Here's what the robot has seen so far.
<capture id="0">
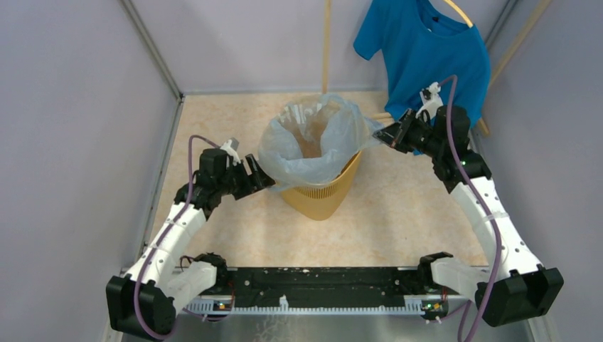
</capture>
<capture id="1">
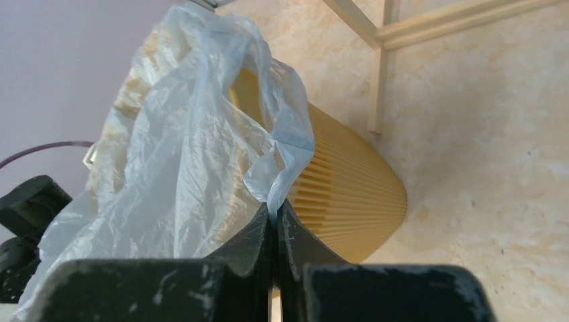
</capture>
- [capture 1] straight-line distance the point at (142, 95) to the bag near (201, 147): 0.159 m
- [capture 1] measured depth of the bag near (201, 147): 0.185 m
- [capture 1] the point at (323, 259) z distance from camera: 0.076 m
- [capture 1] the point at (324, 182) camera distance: 0.230 m
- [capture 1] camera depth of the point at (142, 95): 0.298 m
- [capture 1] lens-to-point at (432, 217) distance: 0.360 m
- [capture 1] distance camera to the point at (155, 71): 0.279 m
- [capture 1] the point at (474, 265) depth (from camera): 0.322 m
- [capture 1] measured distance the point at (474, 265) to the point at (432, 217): 0.067 m
